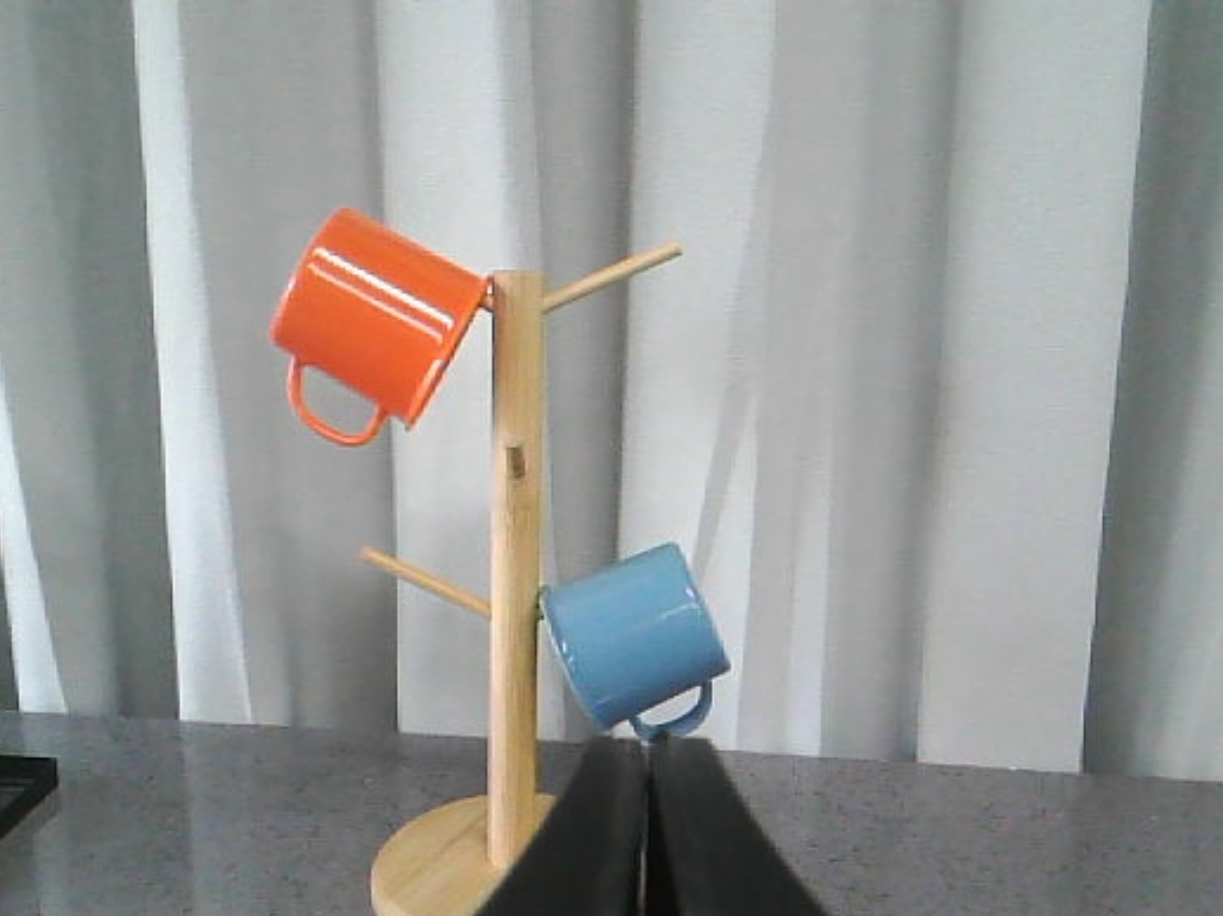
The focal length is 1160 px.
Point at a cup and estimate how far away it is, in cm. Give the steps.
Location: (377, 313)
Edges: (284, 295), (440, 375)
Apparent size = √((440 − 284)² + (375 − 295)²) = 175 px
Physical size ≈ 6.6 cm
Distance = focal length × physical size ÷ apparent size = 1160 × 6.6 ÷ 175 = 43.7 cm
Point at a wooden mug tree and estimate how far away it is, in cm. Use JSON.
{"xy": [445, 862], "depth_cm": 56.4}
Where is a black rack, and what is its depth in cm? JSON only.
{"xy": [3, 787], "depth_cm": 61.6}
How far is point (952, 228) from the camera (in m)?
0.614
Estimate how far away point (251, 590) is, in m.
0.696
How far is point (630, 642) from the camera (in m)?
0.505
